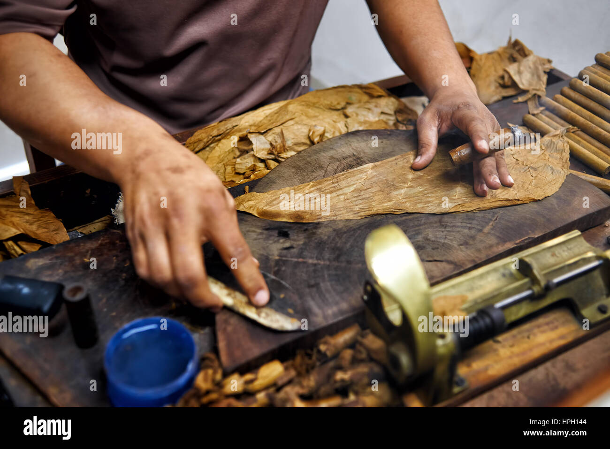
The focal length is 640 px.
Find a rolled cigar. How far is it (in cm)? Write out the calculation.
Location: (494, 146)
Edges: (451, 160), (520, 132)
Apparent size = √((520 - 451)² + (160 - 132)²) = 74 px
Actual size ≈ 7.9 cm
Depth = focal length × actual size / apparent size = 640 × 7.9 / 74 = 68.3 cm
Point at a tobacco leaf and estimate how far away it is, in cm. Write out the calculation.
Location: (414, 186)
Edges: (238, 209), (567, 167)
Apparent size = √((567 - 238)² + (209 - 167)²) = 332 px
Actual size ≈ 35.6 cm
Depth = focal length × actual size / apparent size = 640 × 35.6 / 332 = 68.6 cm
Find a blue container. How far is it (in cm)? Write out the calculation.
Location: (150, 363)
Edges: (109, 394), (189, 333)
Apparent size = √((189 - 109)² + (394 - 333)²) = 101 px
Actual size ≈ 8.0 cm
Depth = focal length × actual size / apparent size = 640 × 8.0 / 101 = 50.7 cm
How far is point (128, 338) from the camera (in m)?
0.52
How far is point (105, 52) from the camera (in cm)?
76.3
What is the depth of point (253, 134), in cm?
77.3
